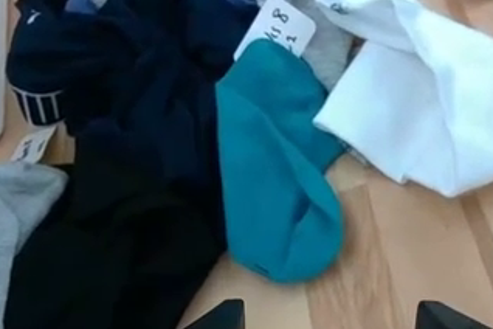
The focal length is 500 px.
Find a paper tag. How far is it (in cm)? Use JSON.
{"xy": [281, 25], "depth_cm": 31.0}
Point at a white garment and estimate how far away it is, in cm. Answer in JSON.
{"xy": [447, 109], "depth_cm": 23.7}
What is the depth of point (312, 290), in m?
0.267
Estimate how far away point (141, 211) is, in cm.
28.1
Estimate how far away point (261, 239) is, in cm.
27.2
